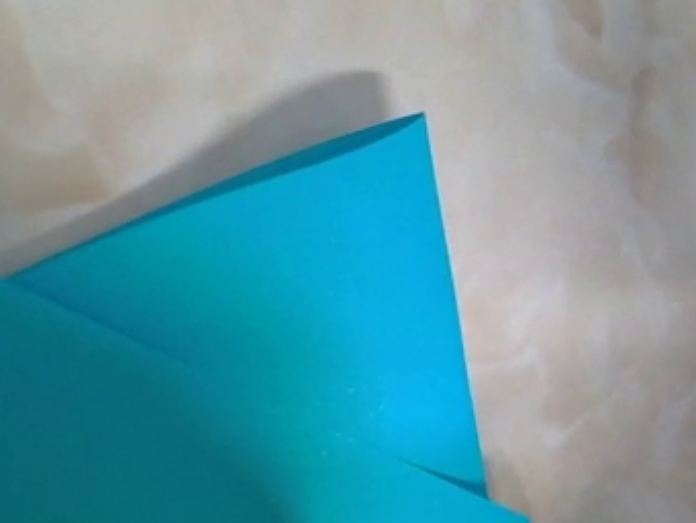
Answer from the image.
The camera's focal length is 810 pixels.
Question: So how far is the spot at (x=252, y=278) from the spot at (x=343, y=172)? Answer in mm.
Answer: Around 16 mm, point to point.

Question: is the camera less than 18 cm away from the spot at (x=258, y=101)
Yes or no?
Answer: yes

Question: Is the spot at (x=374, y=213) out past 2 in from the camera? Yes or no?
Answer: yes

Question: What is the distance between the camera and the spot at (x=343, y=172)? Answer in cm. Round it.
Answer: Estimated at 9 cm.

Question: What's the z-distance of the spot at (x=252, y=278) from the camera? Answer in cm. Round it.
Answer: It's roughly 8 cm from the lens.

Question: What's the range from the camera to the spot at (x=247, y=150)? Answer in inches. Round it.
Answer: 3 in, roughly.

